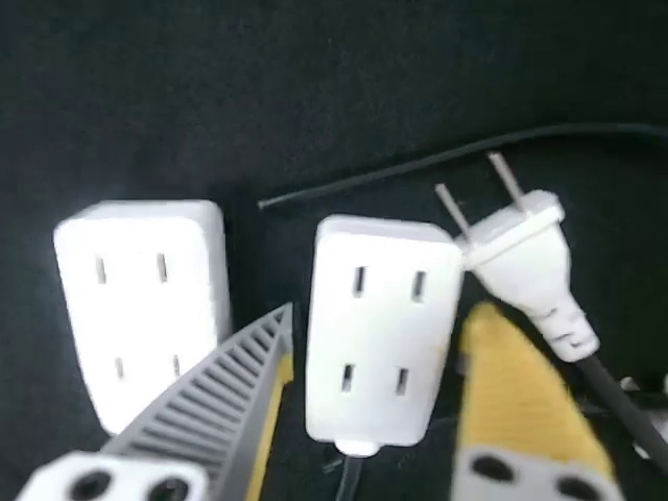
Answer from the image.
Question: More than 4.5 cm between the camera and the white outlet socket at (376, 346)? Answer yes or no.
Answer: Yes.

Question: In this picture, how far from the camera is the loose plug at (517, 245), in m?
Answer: 0.101 m.

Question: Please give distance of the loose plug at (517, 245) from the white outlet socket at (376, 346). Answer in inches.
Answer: 1.4 in.

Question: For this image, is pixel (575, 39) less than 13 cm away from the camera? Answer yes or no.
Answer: Yes.

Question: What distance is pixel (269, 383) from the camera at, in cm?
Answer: 9.9 cm.

